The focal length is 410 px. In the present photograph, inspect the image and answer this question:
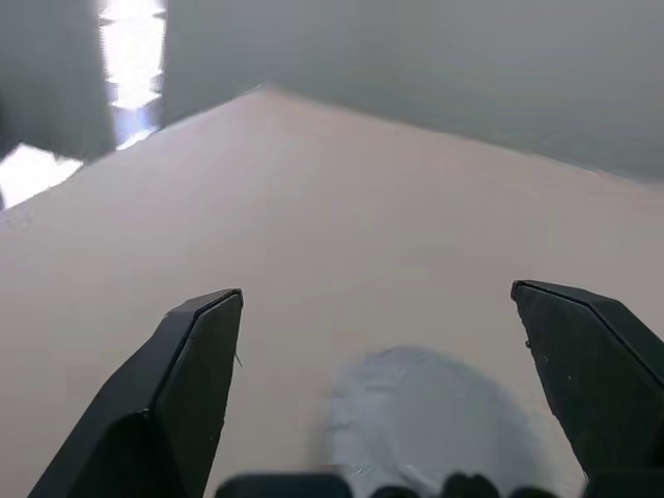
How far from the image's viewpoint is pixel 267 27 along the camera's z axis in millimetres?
841

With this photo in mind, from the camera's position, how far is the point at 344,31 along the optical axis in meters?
0.81

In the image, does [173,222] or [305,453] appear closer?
[305,453]

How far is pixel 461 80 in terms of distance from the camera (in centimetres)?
81.3

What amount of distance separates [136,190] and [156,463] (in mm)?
284

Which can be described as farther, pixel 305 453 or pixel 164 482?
pixel 305 453

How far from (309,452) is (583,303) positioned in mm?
114

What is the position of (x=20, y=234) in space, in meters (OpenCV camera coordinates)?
(-0.187, -0.010, 0.242)

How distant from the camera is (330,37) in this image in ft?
2.70

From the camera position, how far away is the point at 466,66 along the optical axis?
0.80 m

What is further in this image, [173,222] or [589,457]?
[173,222]

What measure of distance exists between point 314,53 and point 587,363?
88.5 centimetres

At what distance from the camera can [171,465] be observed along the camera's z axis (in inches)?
2.43

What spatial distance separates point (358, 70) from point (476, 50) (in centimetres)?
23.3

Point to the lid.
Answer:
(436, 416)

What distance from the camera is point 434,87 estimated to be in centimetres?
82.5

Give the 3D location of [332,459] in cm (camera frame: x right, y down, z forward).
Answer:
(0.0, 7.7, 15.1)

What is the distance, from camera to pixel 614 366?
2.66 inches
